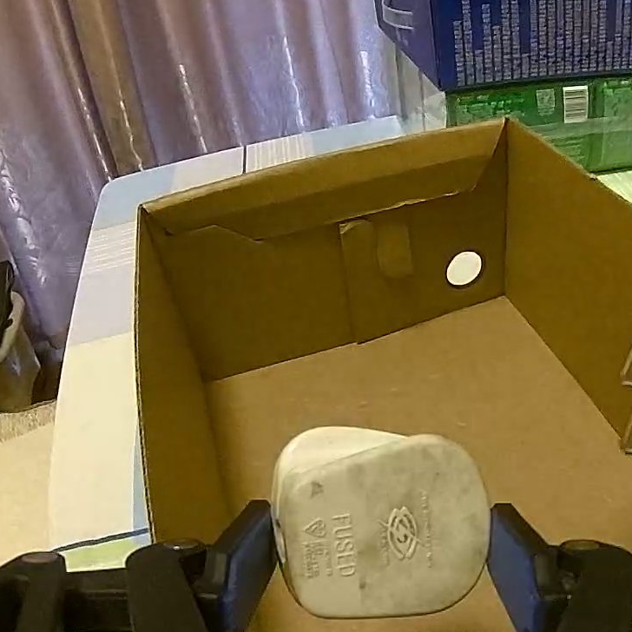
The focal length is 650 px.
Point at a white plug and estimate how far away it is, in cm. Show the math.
Pixel: (378, 524)
Opposite edges: (380, 431), (380, 618)
Apparent span = 618 − 431 = 187 px
Actual span ≈ 4.3 cm
Depth = focal length × actual span ÷ apparent span = 650 × 4.3 ÷ 187 = 14.9 cm
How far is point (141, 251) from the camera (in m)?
0.282
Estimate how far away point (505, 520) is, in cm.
13.4
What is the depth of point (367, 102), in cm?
147.6
